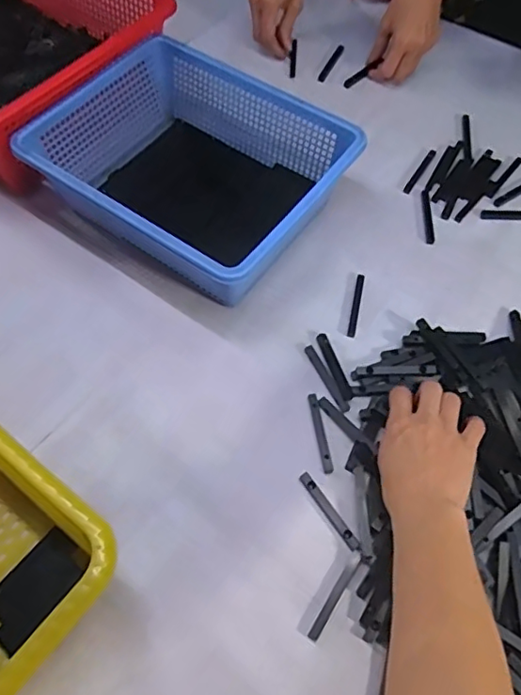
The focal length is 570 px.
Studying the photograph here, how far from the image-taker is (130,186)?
683mm

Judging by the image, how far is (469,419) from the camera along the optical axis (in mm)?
482

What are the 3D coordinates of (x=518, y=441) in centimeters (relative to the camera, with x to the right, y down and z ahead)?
(23.3, 8.5, 51.9)

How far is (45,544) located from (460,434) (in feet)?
1.166

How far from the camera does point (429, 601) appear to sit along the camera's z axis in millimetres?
336

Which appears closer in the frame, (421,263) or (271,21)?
(421,263)

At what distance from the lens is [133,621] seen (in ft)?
1.538

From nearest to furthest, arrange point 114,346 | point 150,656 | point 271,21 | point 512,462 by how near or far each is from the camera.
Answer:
point 150,656 → point 512,462 → point 114,346 → point 271,21

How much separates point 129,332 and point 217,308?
9.5cm

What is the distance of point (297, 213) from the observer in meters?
0.534

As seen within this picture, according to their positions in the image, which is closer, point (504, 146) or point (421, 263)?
point (421, 263)

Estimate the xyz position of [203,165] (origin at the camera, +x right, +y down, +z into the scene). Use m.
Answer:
(-0.069, -0.219, 0.684)

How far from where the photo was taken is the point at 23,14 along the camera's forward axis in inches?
30.22

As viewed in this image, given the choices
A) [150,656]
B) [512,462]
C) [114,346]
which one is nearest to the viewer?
[150,656]

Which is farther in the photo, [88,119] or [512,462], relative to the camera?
[88,119]

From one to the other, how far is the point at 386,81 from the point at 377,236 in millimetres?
261

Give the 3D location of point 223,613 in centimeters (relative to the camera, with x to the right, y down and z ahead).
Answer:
(-3.0, 21.8, 47.3)

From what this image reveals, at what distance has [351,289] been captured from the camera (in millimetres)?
608

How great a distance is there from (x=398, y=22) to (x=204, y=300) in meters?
0.439

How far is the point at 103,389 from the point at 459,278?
39.2 centimetres

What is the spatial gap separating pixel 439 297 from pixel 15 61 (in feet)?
1.999

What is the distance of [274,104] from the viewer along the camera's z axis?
0.624 metres

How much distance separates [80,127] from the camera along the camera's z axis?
2.084 feet
